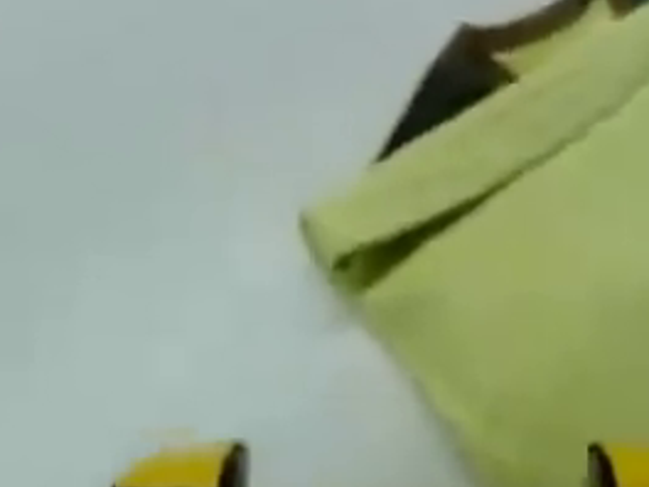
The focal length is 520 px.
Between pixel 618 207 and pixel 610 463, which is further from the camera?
pixel 618 207

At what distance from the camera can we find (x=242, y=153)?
24.3 centimetres

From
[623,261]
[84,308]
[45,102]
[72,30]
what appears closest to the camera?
[623,261]

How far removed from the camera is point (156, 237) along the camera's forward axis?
0.757 ft

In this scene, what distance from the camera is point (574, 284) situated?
7.37 inches

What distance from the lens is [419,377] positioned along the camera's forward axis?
0.187 metres

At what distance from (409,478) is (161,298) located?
0.124 m

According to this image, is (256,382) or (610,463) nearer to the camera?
(610,463)

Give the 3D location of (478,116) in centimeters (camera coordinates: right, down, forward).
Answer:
(6.8, -5.7, 22.2)

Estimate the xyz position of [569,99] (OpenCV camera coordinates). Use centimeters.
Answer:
(11.6, -7.0, 22.6)

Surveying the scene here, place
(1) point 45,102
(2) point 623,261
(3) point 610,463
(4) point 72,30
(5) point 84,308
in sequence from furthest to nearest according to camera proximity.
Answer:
(4) point 72,30 → (1) point 45,102 → (5) point 84,308 → (2) point 623,261 → (3) point 610,463

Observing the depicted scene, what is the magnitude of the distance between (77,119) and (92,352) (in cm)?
13.7

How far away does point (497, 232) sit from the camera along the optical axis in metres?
0.202

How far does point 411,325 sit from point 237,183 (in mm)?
102

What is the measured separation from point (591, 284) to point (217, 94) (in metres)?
0.201

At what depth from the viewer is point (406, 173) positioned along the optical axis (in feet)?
0.692

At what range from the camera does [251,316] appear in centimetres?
20.9

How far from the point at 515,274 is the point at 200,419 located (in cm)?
13.6

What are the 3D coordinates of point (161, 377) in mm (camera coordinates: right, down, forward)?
(-68, 54, 203)

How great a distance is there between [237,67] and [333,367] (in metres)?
0.166

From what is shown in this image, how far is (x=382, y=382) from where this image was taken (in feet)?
0.625

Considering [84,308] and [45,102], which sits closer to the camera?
[84,308]

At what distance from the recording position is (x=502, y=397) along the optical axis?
0.175 m
